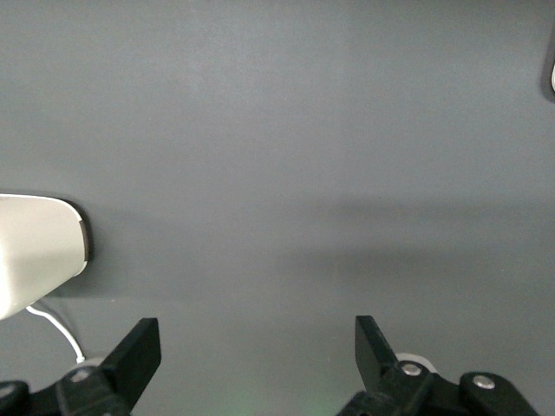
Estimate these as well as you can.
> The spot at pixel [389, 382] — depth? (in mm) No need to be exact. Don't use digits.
One hundred one millimetres.
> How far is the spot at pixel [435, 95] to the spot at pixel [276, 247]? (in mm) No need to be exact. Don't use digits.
Three hundred eighteen millimetres.
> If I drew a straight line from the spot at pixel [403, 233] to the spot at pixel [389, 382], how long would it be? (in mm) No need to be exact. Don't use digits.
Four hundred forty-three millimetres.
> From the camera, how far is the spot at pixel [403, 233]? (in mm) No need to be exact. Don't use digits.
Five hundred fifteen millimetres.
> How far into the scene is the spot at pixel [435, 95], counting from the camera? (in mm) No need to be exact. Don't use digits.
Four hundred sixty millimetres.
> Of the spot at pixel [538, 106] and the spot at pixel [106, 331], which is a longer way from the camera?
The spot at pixel [106, 331].
